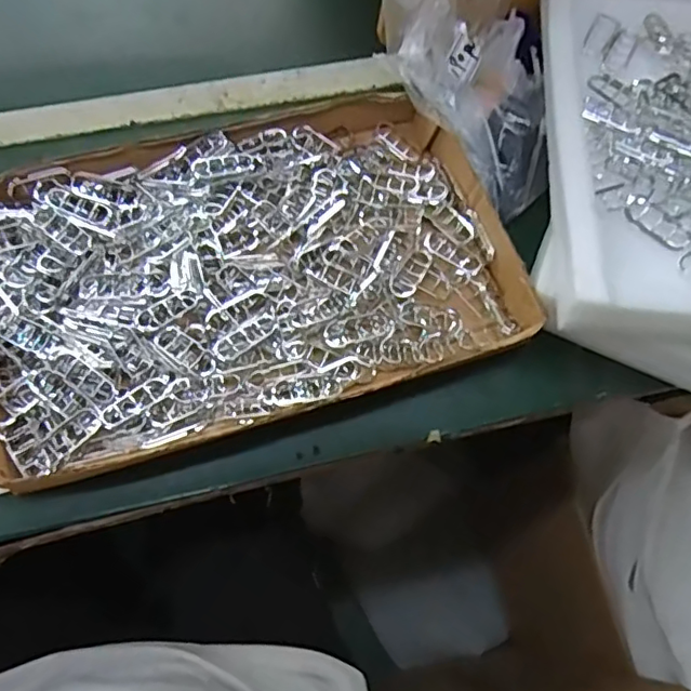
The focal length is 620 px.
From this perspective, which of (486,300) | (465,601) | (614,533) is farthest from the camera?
(465,601)

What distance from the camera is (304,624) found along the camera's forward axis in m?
0.79

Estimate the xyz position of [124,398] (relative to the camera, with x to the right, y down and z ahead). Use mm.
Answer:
(-162, 39, 441)

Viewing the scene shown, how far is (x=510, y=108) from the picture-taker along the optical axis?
56.3cm

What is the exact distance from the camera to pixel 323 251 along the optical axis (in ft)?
1.68

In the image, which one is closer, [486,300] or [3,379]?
[3,379]

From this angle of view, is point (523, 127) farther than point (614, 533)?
No

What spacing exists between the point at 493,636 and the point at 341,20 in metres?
1.06

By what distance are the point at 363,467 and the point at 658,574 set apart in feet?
1.54

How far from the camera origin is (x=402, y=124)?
0.58 metres

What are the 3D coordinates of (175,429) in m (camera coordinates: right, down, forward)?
(-0.121, 0.060, 0.432)

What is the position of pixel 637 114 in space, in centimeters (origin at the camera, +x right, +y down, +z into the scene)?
(23.2, -18.5, 51.6)

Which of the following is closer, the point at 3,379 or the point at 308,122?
the point at 3,379

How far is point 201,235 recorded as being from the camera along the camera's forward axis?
50.0 cm

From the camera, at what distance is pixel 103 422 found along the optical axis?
0.43 m

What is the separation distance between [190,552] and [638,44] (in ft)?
2.21

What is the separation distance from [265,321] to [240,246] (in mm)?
74

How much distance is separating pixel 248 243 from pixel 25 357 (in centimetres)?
19.4

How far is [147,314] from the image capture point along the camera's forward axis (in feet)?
1.53

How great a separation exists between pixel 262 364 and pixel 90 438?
134 millimetres

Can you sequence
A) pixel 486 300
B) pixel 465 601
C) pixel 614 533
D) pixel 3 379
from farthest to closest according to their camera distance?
pixel 465 601
pixel 614 533
pixel 486 300
pixel 3 379

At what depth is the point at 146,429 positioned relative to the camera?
430 millimetres

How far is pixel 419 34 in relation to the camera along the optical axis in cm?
52.7
